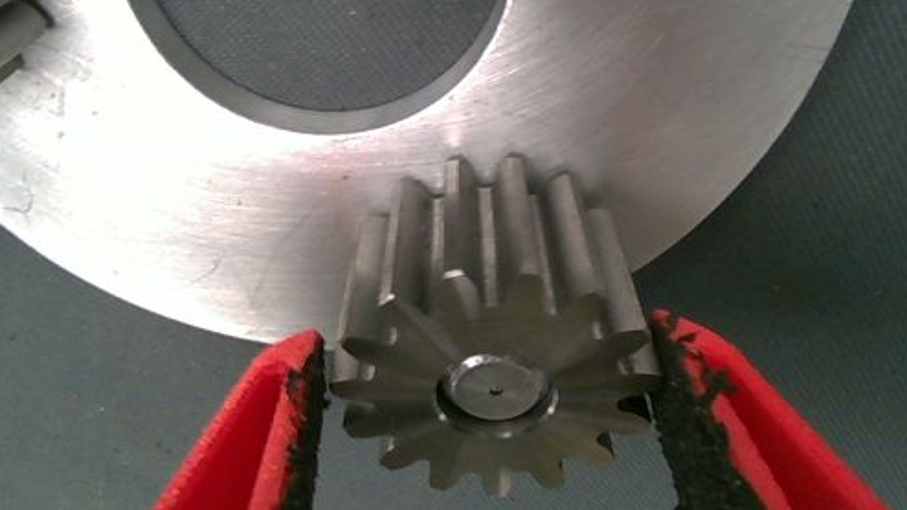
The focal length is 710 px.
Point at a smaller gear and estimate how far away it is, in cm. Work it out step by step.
Position in the image: (491, 320)
Opposite edges: (331, 376), (630, 280)
Size in the image = sqrt((630 - 331)^2 + (376 - 280)^2) = 314 px
Real size: about 3.9 cm
Depth = focal length * real size / size in the image = 710 * 3.9 / 314 = 8.8 cm
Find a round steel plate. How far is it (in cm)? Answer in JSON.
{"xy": [709, 2], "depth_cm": 9.1}
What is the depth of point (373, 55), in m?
0.10
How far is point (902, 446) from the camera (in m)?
0.14
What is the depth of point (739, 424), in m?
0.07
